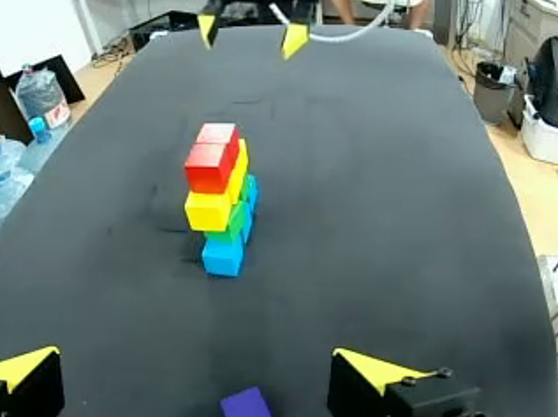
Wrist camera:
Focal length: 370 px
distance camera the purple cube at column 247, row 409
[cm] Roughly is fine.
24 centimeters
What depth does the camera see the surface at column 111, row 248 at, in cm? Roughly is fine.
38 centimeters
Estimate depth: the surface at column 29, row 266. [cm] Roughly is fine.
36 centimeters
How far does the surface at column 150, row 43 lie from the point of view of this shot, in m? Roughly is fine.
0.81 meters
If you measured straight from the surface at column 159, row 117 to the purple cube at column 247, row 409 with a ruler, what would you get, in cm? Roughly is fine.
47 centimeters
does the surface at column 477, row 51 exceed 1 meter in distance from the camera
Yes
